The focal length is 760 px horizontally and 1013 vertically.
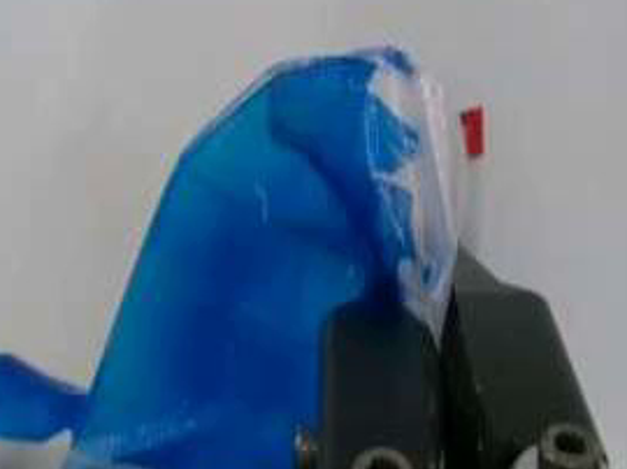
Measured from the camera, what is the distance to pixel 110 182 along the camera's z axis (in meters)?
0.635

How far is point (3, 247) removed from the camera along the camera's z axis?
68.8 centimetres

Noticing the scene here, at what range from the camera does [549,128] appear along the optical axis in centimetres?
46.9

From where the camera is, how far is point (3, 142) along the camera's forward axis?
69.8 centimetres

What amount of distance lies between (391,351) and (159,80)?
0.531 m

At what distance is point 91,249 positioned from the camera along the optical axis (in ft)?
2.091

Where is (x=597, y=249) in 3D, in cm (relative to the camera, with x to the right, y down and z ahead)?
(17.1, 0.7, 44.9)

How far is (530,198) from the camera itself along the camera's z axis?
0.471 meters

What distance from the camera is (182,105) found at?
1.989 feet

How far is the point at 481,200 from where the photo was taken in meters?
0.485

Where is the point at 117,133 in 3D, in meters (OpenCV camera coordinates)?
(-0.162, -0.062, 0.635)

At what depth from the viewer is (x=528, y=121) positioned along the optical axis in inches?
18.71

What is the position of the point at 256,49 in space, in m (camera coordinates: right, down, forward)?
(-0.042, -0.104, 0.578)
